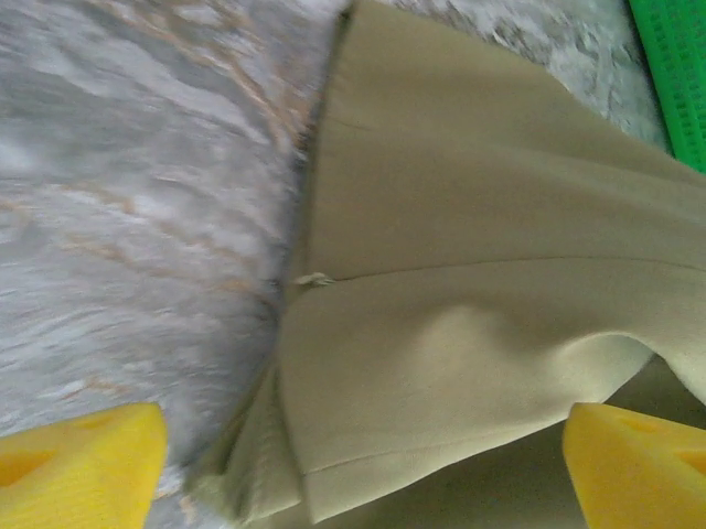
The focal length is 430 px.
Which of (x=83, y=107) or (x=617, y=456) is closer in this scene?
(x=617, y=456)

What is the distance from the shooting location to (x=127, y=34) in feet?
0.551

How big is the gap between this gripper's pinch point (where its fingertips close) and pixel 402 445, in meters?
0.054

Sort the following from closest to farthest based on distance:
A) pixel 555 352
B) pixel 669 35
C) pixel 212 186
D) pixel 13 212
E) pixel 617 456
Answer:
pixel 617 456 < pixel 555 352 < pixel 13 212 < pixel 212 186 < pixel 669 35

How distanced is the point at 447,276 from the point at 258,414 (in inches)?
3.30

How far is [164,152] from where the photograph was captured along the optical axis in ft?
0.571

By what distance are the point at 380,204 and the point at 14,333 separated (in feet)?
0.461

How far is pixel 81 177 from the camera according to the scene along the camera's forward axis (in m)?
0.161

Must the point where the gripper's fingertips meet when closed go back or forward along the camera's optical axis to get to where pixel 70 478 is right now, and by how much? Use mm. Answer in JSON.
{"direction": "back", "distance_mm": 28}

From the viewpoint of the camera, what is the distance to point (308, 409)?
0.140 m

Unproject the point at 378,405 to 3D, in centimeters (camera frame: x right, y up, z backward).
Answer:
(0.6, -4.4, -13.6)

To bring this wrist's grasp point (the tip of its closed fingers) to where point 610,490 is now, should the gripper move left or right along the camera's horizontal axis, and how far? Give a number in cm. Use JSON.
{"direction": "right", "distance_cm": 4.4}

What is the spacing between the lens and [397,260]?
15.9cm

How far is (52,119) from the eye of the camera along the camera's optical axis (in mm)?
156

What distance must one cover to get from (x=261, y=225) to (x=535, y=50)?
0.212 metres

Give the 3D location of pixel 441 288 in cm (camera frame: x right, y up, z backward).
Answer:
(2.7, -0.7, -14.0)

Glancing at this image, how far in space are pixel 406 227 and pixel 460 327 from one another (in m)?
0.050

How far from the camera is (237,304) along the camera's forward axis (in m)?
0.187

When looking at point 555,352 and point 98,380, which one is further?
point 98,380

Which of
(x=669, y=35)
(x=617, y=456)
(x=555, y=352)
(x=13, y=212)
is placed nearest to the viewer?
(x=617, y=456)

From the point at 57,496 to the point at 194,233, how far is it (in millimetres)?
127

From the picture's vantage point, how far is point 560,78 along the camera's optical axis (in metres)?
0.284

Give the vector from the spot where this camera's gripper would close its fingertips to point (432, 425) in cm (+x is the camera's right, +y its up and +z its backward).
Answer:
(2.2, -1.6, -4.3)

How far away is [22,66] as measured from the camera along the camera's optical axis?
15.3 centimetres

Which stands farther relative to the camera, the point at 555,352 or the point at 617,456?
the point at 555,352

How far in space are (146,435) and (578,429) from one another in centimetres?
8.8

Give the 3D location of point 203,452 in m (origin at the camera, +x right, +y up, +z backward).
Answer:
(-0.065, -0.078, -0.180)
